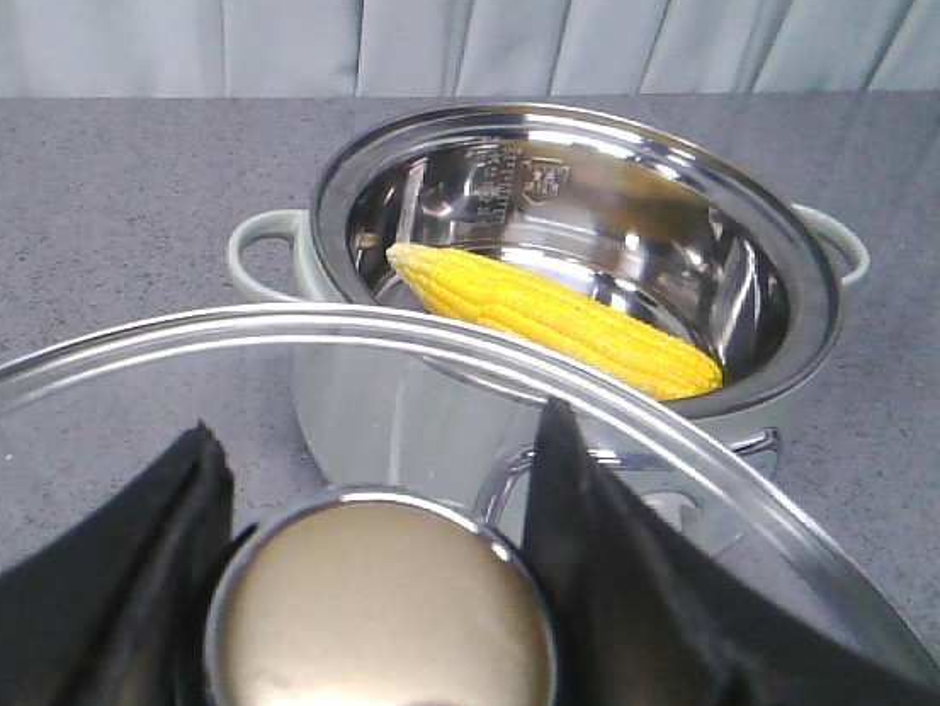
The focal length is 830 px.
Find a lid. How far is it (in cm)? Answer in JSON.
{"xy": [0, 463], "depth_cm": 40.6}
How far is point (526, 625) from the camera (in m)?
0.095
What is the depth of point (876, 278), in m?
0.611
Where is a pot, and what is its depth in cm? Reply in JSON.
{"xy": [612, 208], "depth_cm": 47.4}
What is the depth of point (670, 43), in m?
0.797
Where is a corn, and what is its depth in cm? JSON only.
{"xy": [458, 284], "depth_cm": 41.8}
